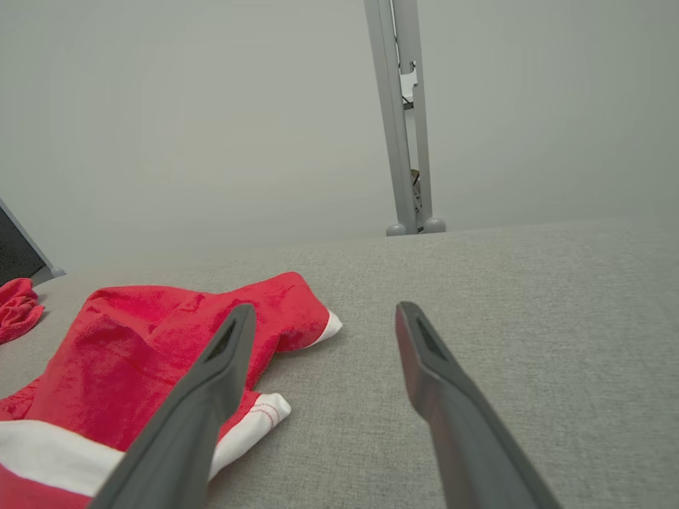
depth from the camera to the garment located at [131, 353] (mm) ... 200
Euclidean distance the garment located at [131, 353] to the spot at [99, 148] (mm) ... 678
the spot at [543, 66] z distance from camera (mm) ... 517
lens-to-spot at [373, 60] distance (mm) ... 550
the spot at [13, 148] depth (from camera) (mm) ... 730
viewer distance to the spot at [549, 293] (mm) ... 256
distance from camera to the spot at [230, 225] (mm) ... 741
